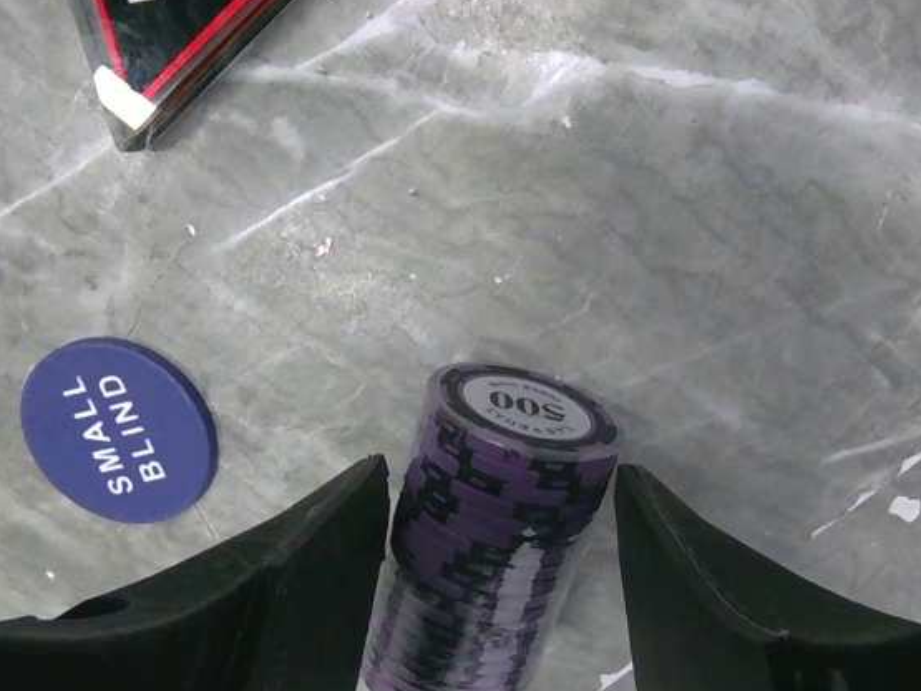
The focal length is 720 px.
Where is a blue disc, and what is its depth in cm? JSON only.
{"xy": [115, 414], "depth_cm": 17.0}
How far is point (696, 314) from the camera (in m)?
0.153
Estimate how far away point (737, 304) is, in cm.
15.1
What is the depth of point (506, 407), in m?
0.138
